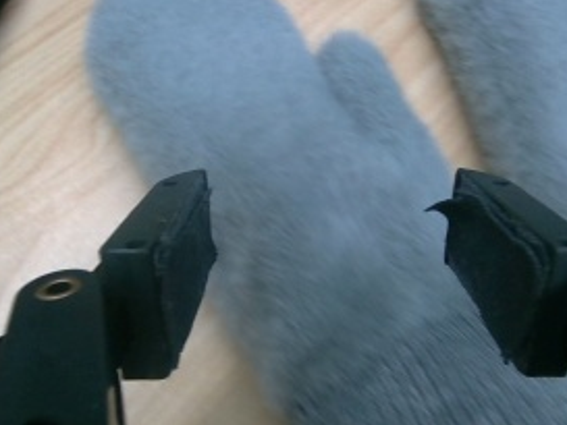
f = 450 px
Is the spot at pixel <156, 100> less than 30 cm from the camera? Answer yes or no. Yes
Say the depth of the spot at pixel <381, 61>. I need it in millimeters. Roughly 177 mm from the viewpoint.
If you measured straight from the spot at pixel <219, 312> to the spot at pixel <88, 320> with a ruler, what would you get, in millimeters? Around 80 mm.
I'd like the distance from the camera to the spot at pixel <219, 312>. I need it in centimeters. Maybe 14.3 cm.
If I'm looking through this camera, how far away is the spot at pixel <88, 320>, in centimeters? Depth: 6.4 cm.
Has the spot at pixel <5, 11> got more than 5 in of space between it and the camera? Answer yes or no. Yes
